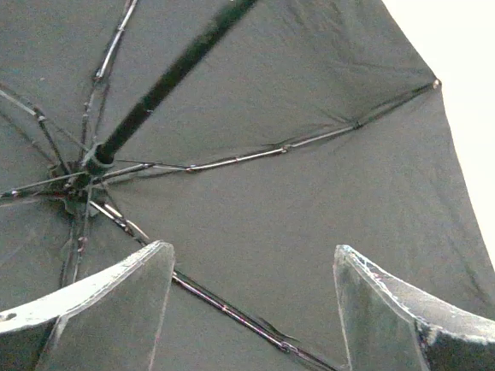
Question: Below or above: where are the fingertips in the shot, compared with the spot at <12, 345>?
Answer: The fingertips appear above the spot at <12, 345> in the shot.

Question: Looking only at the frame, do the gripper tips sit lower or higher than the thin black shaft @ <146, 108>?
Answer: The gripper tips are lower in the frame.

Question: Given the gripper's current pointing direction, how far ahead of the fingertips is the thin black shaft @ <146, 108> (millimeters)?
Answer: Looks like 115mm.

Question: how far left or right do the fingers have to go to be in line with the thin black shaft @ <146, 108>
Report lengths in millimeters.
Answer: Roughly 70mm left for the thin black shaft @ <146, 108>.

